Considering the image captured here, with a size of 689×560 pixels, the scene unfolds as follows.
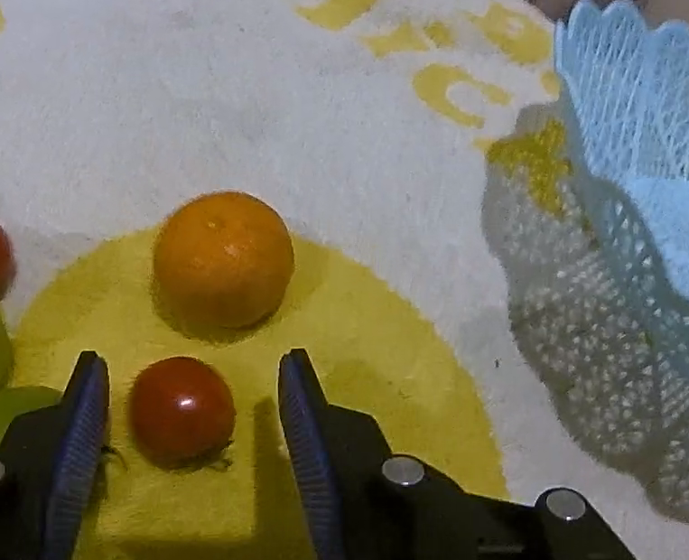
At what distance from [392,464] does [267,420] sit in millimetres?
72

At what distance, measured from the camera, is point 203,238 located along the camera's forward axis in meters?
0.143

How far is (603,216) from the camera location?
0.144m

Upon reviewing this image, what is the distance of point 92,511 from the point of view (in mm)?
123

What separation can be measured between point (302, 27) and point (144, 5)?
3.30 inches

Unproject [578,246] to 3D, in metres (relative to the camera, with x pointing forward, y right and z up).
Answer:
(0.197, 0.090, 0.010)

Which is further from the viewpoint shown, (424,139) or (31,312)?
(424,139)

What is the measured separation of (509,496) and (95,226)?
6.15 inches

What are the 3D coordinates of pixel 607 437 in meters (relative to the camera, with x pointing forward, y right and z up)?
(0.158, 0.086, -0.050)

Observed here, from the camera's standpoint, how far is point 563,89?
0.501 ft

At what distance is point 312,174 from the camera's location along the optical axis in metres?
0.199

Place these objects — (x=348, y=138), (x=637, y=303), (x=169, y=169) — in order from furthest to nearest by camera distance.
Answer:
1. (x=348, y=138)
2. (x=169, y=169)
3. (x=637, y=303)

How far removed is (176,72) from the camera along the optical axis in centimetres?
21.9

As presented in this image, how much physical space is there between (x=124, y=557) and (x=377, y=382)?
0.084 metres

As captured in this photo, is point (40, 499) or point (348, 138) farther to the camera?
point (348, 138)

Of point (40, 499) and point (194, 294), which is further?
point (194, 294)

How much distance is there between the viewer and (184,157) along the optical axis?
7.64 inches

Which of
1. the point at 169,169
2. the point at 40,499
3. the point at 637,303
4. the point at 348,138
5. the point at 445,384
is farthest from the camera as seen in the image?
the point at 348,138

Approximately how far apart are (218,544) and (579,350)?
0.408ft

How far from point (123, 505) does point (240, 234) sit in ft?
0.257

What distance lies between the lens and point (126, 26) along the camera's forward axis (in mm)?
235

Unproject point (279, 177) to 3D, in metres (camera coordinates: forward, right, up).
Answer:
(0.196, -0.023, 0.037)

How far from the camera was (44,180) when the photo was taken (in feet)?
0.581
